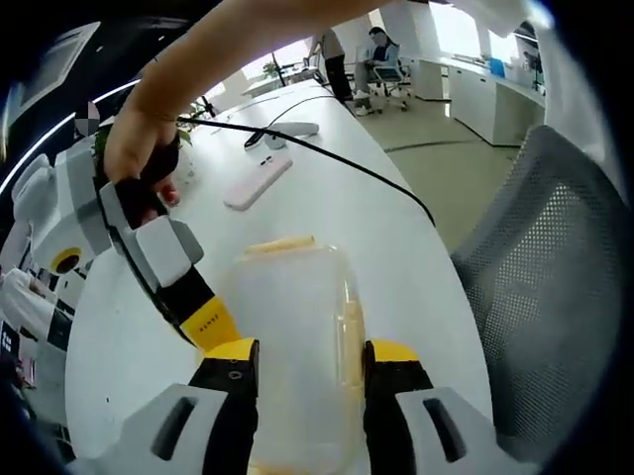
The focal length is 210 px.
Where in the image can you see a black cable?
(359, 167)

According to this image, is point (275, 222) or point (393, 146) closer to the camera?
point (275, 222)

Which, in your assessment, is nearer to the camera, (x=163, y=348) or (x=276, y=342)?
(x=276, y=342)

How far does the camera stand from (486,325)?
0.151 m

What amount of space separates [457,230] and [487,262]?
1192 mm

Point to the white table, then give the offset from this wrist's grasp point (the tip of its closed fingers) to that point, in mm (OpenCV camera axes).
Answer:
(327,198), offset (21, -118, 178)

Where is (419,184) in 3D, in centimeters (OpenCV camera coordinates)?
(78.6, -44.8, 138.9)

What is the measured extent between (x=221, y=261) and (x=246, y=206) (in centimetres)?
10.9

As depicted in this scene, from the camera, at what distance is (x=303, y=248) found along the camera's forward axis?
0.840 ft

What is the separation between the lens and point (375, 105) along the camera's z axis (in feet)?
8.309

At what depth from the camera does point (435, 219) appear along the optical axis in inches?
46.45

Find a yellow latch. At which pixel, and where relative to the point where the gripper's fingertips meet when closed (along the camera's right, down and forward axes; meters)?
(282, 242), offset (-0.038, -0.052, 0.143)

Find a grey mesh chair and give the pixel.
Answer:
(555, 287)

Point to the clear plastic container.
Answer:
[292,317]

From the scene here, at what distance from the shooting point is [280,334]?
7.72 inches

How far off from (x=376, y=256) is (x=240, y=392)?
19.3 cm

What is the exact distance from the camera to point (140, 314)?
267mm

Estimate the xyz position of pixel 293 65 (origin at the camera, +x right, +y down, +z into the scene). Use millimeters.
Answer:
(-281, -2402, 2050)

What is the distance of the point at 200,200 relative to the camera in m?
0.425

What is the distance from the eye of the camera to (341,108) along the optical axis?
56.3cm

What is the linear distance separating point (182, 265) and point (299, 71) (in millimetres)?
3011

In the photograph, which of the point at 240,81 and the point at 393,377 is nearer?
the point at 393,377
